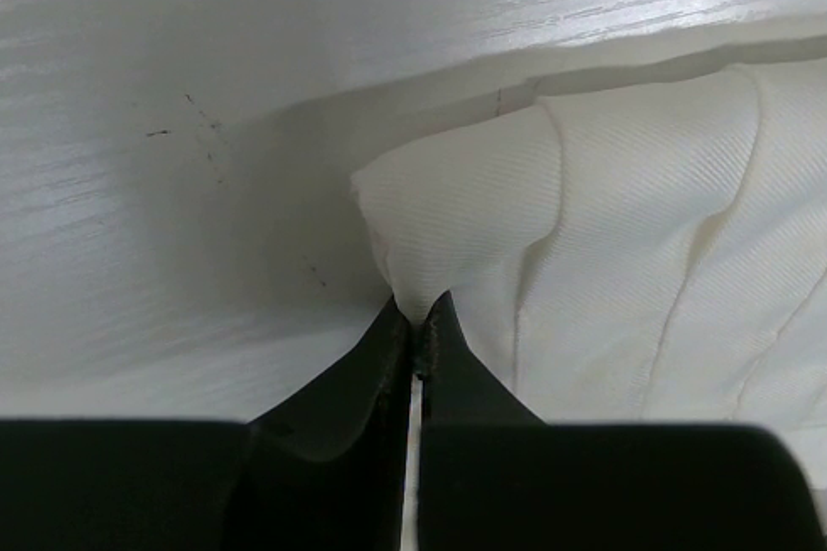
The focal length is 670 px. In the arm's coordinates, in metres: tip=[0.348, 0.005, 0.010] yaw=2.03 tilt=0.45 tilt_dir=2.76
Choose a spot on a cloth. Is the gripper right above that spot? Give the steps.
Cloth: at (748, 244)
Where the gripper would land: (419, 298)
Offset right in the picture ≈ 0.075 m
Offset up in the picture ≈ 0.009 m
Picture right, in the arm's axes = (cos(yaw), sin(yaw)) = (cos(2.03), sin(2.03)) = (-0.443, 0.896)
Picture up, in the arm's axes = (-sin(yaw), cos(yaw)) = (-0.896, -0.443)
Move = offset right · picture right + offset up · picture up = 0.075 · (-0.443, 0.896) + 0.009 · (-0.896, -0.443) = (-0.041, 0.063) m
New position = tip + move = (0.348, 0.005) + (-0.041, 0.063) = (0.307, 0.068) m
Distance to move = √((-0.041)² + 0.063²) = 0.075 m
Lined up (within 0.02 m)? 0.075 ≥ 0.02, so no
